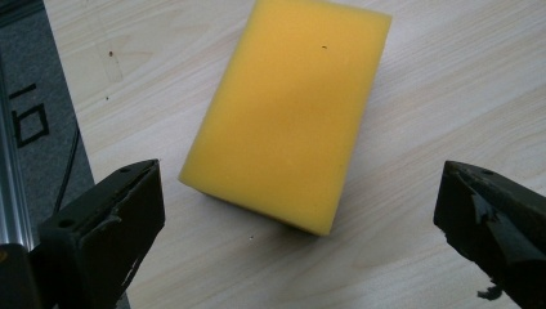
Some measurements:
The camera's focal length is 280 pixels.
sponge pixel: (290,112)
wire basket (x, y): Not in frame
